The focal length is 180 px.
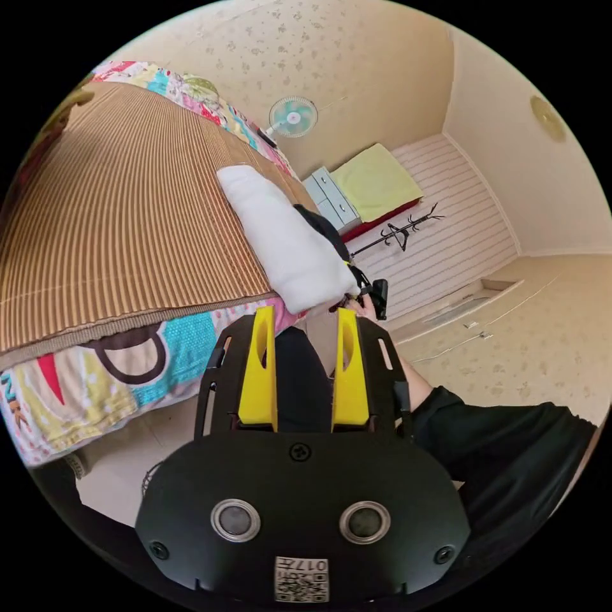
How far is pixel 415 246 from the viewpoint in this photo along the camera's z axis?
2.00 metres

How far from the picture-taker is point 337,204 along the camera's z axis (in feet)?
6.14

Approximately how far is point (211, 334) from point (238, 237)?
0.602ft

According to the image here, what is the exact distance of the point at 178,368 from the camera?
13.9 centimetres

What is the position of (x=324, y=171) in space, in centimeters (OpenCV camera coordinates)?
(21.0, -171.4, 181.0)

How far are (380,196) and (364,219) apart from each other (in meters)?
0.37

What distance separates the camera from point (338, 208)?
1.88 metres

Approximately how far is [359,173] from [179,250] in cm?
241.6

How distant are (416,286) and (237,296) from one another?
2.48 m

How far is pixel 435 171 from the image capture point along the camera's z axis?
1601 mm

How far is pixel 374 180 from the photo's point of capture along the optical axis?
68.64 inches

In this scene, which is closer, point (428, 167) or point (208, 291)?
point (208, 291)

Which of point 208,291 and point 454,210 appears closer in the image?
point 208,291

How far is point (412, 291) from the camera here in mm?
2179

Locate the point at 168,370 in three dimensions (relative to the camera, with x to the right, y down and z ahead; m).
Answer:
(-0.124, 0.052, 0.128)

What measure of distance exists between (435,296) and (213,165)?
2.59 m

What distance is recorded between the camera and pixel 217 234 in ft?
0.79

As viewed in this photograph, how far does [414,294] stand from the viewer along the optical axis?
7.151 feet

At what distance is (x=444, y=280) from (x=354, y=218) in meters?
1.41

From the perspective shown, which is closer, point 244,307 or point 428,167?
point 244,307

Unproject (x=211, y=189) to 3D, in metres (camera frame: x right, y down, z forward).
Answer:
(-0.187, -0.239, 0.274)
